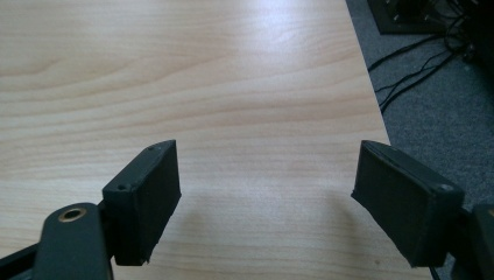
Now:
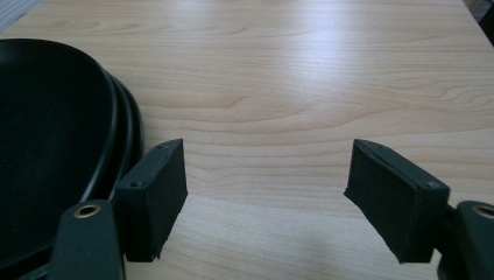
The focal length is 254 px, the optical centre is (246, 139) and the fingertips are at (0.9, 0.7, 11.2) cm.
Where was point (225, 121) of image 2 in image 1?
[27, 89]
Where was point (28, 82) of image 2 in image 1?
out of view
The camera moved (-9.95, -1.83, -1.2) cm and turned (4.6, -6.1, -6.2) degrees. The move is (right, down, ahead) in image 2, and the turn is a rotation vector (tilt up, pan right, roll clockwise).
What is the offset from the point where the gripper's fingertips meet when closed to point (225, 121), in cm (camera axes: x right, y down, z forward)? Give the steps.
Match in image 1: (27, 89)
Lens distortion: small
Corrected for the turn = (27, 89) rotated by (-4.6, 6.1, 6.2) degrees = (78, 93)
Disparity in x = 78 − 225 = -147 px
Pixels from centre = 78 − 246 = -168 px
Depth = (focal length × move right − pixels from centre × move ahead) ÷ disparity = (254 × (-9.95) − (-168) × (-1.2)) ÷ (-147) = (-2527.3 − 201.6) ÷ (-147) = -2728.9 ÷ (-147) = 18.6 cm
Right of the camera = (x − centre x) × depth ÷ focal length = (225 − 246) × 18.6 ÷ 254 = -1.5 cm
Down from the camera = (y − centre y) × depth ÷ focal length = (121 − 139) × 18.6 ÷ 254 = -1.3 cm
Offset = (right, down, depth) − fingertips = (-1.5, -1.3, 18.6) − (0.9, 0.7, 11.2) = (-2.4, -2.0, 7.4) cm
Would closing now pinch that exact spot? no
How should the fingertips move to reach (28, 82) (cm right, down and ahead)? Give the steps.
Match in image 1: out of view, so can't triangulate
Estimated depth ≈ 16.6 cm
Right of the camera ≈ -14.4 cm
Down from the camera ≈ -3.8 cm
Offset = (right, down, depth) − fingertips = (-14.4, -3.8, 16.6) − (0.9, 0.7, 11.2) = (-15.3, -4.5, 5.4) cm
Would closing now pinch that exact spot? no
